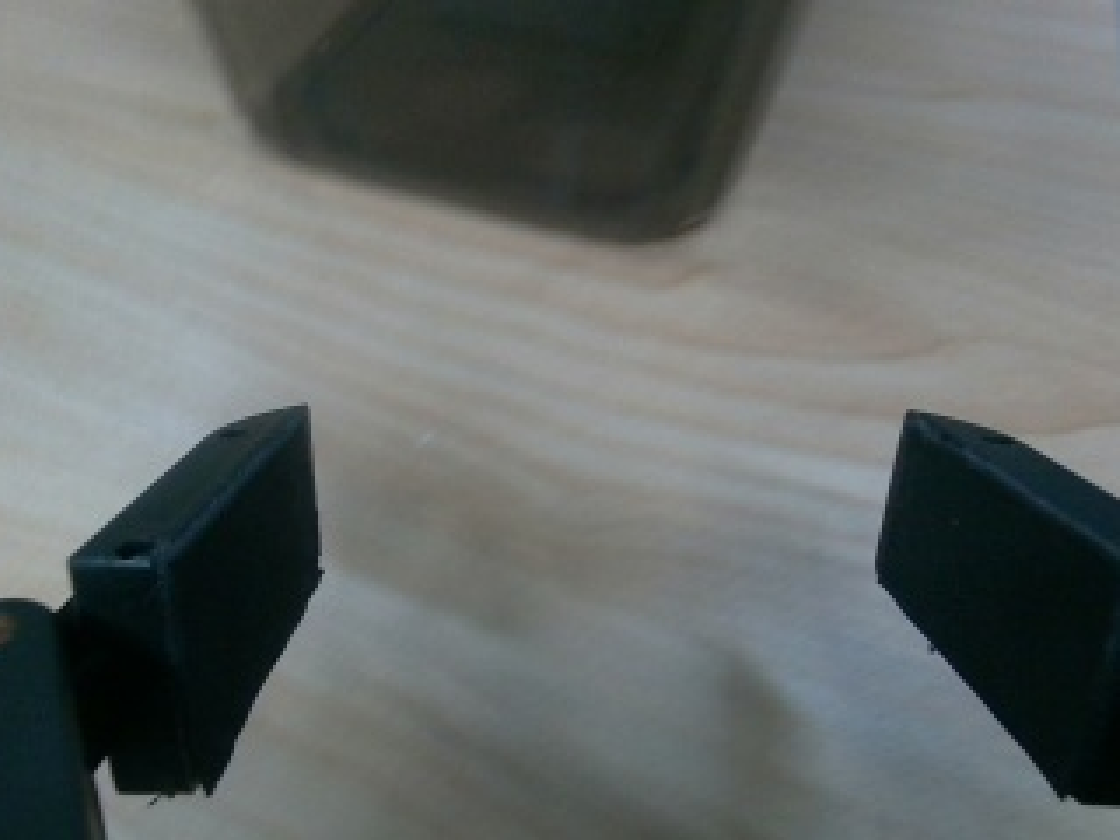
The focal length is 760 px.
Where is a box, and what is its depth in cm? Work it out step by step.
Pixel: (519, 106)
Opposite edges: (253, 120), (754, 120)
Size in pixels = 754 - 253 = 501 px
Actual size ~ 13.2 cm
Distance = focal length * actual size / size in pixels = 760 * 13.2 / 501 = 20.0 cm
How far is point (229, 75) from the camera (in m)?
0.210
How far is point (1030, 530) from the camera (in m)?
0.072
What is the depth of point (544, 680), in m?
0.116
